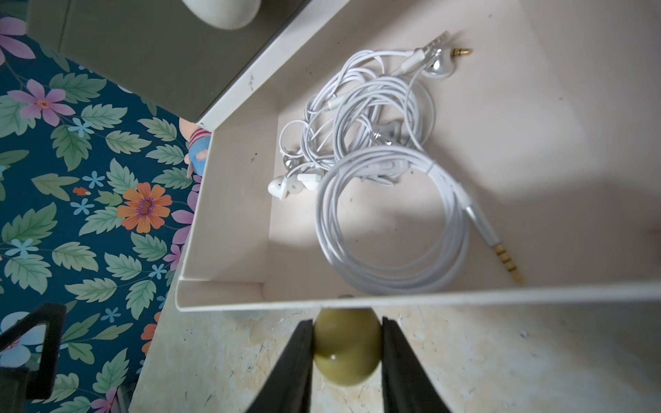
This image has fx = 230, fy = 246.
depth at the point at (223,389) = 28 cm
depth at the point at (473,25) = 12 cm
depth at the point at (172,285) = 49 cm
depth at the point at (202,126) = 16 cm
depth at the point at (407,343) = 8 cm
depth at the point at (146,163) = 54 cm
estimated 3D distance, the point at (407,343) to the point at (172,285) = 57 cm
